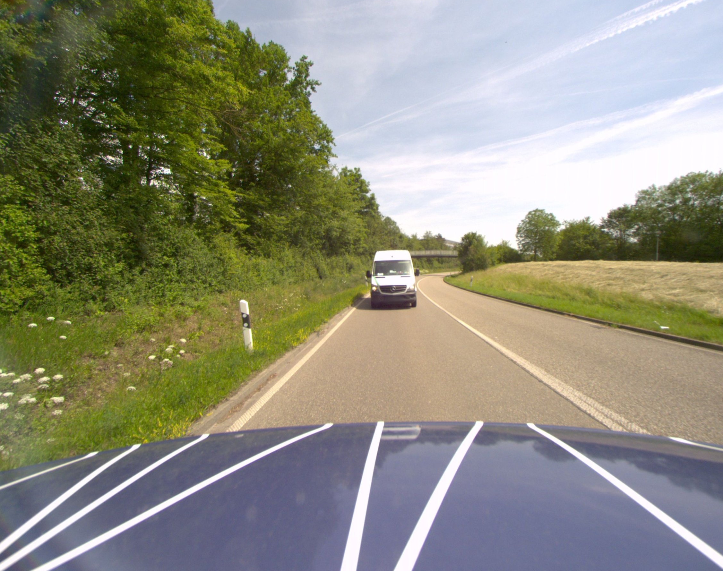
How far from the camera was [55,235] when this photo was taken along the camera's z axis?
18.4 ft

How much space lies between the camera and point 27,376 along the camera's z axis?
412 centimetres

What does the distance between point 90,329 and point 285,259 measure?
457 inches

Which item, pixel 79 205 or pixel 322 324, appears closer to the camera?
pixel 79 205

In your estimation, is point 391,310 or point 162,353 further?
point 391,310

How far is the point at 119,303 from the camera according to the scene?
675 centimetres

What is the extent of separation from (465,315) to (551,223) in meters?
51.9

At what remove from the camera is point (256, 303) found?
1104cm

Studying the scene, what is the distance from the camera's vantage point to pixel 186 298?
873cm

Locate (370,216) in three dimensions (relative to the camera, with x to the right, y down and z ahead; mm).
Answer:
(1781, -11991, 50256)

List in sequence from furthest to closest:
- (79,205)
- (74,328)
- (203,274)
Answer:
(203,274), (79,205), (74,328)

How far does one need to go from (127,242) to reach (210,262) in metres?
3.46

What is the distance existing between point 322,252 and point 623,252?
50085mm

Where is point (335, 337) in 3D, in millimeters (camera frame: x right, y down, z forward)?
(-635, 1347, 7656)

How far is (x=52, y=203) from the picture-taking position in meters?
5.76

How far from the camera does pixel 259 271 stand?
43.1 feet

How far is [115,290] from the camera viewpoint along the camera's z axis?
7100 mm

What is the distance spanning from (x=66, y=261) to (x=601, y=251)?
64.7 meters

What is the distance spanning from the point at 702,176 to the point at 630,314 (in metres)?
43.2

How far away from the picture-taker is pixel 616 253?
47.3 meters

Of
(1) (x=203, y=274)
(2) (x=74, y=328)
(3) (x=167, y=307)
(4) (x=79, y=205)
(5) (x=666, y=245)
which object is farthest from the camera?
(5) (x=666, y=245)

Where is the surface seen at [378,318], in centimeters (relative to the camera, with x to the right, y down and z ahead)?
(67, 117, 1041)

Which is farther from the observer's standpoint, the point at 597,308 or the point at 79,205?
the point at 597,308
